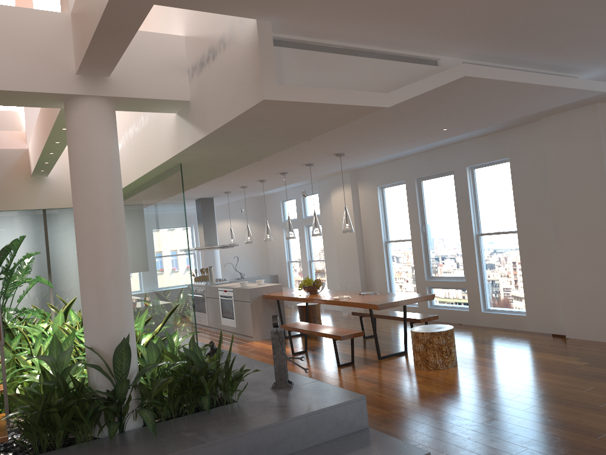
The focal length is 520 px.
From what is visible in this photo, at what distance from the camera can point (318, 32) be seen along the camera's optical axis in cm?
312

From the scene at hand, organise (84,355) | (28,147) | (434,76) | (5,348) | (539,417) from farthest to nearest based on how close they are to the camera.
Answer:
1. (28,147)
2. (5,348)
3. (84,355)
4. (539,417)
5. (434,76)

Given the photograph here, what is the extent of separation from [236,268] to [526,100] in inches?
362

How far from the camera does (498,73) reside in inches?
152

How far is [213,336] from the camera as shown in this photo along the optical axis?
9.06 m

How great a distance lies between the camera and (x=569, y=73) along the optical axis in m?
4.57

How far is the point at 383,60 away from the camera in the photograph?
3.48 metres

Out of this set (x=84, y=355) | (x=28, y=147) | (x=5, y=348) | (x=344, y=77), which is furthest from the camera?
(x=28, y=147)

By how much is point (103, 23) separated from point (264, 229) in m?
10.6

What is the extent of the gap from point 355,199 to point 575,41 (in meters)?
6.35

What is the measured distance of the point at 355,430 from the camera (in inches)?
142

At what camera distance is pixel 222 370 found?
154 inches

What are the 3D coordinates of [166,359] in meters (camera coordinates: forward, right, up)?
(3.90, -1.01, -0.98)

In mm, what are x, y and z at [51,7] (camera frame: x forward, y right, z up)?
(8678, -4154, 3625)

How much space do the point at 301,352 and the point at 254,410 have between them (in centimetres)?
348

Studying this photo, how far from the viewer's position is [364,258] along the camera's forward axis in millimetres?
9914

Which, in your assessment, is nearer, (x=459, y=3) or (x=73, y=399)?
(x=459, y=3)

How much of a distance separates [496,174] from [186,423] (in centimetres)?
566

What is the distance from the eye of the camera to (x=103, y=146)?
3.49m

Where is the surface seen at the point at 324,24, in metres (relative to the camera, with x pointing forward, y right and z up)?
(3.01, 0.12, 1.16)

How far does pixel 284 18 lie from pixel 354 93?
0.61m

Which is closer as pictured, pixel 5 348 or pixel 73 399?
pixel 73 399

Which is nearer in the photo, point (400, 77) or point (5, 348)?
point (400, 77)
